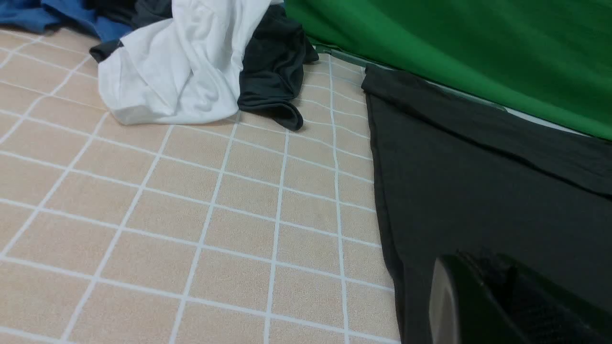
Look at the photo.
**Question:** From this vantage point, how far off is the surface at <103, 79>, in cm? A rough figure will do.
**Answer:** 37

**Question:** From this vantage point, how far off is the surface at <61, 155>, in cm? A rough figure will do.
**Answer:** 31

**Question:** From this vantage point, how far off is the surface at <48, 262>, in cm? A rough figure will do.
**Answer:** 25

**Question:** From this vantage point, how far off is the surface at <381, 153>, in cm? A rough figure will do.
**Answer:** 46

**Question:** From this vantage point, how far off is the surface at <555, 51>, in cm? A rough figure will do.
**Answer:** 61

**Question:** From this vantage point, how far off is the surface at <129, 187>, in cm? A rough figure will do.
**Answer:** 31

